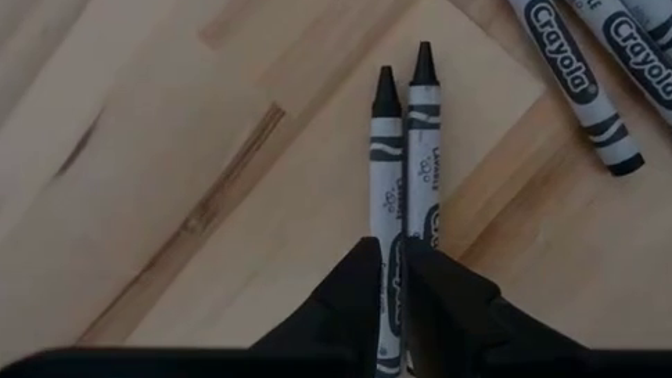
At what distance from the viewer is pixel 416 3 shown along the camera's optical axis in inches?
4.71

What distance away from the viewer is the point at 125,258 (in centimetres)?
14.0

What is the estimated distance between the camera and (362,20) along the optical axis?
0.400 feet

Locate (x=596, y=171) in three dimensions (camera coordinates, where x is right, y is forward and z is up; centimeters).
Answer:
(7.2, 12.0, 0.5)

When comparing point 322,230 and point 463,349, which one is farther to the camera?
point 322,230

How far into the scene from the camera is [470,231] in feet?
0.415

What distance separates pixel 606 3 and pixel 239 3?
97mm

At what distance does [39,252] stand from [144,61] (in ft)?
0.225

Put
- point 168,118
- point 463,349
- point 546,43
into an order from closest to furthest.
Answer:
point 463,349 < point 546,43 < point 168,118

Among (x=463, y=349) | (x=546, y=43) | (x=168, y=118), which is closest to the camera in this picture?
(x=463, y=349)

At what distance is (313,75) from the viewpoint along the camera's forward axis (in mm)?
126

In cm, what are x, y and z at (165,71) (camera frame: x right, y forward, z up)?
(-4.9, 13.0, 3.4)

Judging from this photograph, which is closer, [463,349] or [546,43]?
[463,349]

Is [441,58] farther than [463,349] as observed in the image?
Yes

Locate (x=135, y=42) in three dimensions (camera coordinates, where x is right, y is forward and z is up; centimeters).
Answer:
(-5.8, 13.0, 4.2)

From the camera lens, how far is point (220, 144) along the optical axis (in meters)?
0.132

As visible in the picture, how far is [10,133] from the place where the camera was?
0.139 meters

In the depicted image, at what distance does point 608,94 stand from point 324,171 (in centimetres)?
8.0

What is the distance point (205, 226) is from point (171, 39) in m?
0.055

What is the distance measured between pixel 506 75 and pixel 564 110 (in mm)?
19

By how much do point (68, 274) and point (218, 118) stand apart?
0.227 feet

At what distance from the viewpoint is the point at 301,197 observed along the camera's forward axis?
0.131 m

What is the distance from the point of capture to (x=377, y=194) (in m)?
0.121
